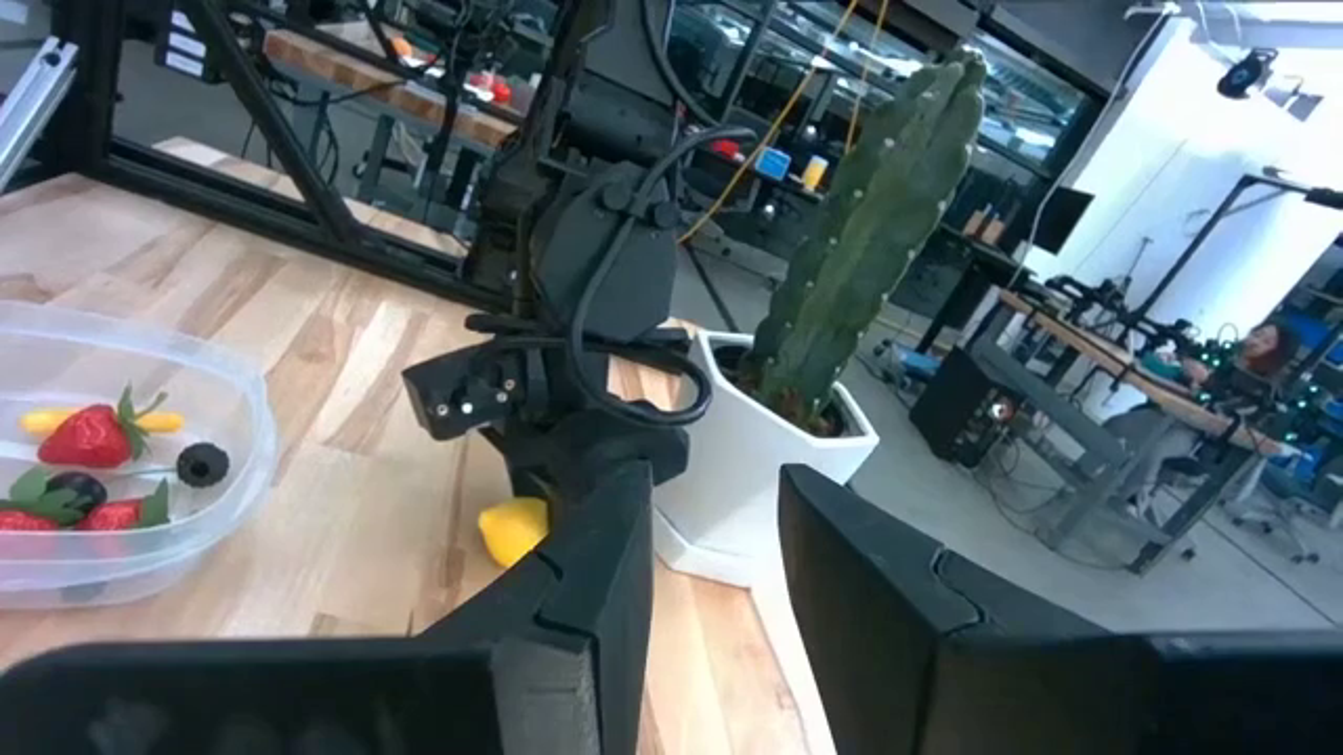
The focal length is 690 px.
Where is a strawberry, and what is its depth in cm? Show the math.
Location: (95, 441)
Edges: (92, 408), (120, 464)
Size in the image = √((120 − 92)² + (464 − 408)²) = 63 px
Actual size ≈ 3.0 cm
Depth = focal length × actual size ÷ size in the image = 690 × 3.0 ÷ 63 = 32.9 cm
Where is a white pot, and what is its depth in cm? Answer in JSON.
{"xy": [716, 506], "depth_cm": 45.9}
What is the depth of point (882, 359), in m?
4.547
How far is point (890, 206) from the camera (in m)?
0.392
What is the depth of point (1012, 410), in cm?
344.8
